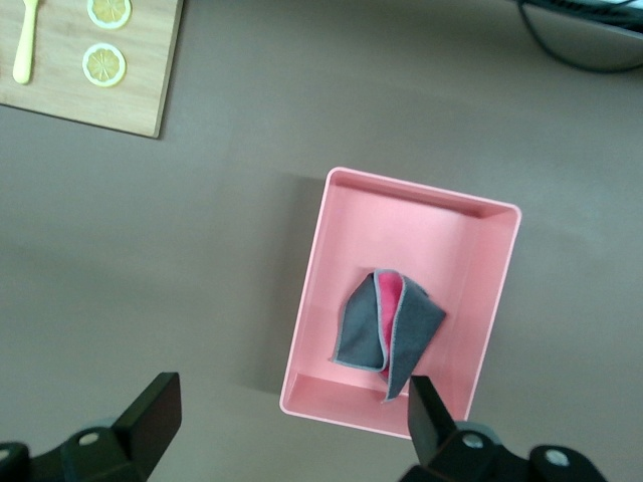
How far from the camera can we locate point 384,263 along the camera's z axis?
58.0cm

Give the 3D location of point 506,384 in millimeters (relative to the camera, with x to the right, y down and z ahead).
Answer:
(281, 218, 594)

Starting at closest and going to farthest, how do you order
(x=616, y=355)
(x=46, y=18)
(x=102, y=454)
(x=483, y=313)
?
(x=102, y=454) < (x=483, y=313) < (x=46, y=18) < (x=616, y=355)

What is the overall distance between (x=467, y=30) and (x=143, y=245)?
1.855 ft

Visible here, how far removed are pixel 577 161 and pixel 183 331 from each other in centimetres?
63.8

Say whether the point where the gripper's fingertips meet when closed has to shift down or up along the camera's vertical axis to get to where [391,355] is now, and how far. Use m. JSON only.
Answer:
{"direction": "down", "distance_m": 0.104}

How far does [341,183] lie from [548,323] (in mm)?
378

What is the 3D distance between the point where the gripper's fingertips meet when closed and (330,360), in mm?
449

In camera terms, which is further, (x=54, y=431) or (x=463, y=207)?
(x=54, y=431)

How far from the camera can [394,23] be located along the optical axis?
1.794 feet

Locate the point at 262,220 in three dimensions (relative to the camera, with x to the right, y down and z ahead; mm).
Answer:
(-91, -33, 576)

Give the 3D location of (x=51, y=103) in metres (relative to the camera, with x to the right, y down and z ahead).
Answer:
(-0.389, -0.198, 0.550)

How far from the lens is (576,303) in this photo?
0.579 metres

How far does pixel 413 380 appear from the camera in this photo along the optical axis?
0.139 meters

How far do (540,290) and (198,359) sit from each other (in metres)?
0.529

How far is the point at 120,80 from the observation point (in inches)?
21.41

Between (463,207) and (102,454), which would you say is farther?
(463,207)

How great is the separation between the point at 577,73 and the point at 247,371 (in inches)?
25.66

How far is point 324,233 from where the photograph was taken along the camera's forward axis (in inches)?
22.63

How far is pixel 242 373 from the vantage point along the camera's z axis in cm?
59.9

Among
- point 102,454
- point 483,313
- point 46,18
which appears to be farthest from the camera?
point 46,18

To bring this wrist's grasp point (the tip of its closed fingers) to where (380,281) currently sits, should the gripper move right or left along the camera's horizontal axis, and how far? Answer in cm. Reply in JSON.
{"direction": "right", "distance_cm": 9.2}

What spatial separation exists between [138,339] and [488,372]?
0.541 meters

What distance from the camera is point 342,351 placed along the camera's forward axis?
584 millimetres

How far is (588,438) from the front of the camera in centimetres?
59.8

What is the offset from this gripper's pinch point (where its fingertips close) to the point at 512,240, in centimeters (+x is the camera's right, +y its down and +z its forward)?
(24.0, -6.2, 30.5)

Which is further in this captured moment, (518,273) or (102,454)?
(518,273)
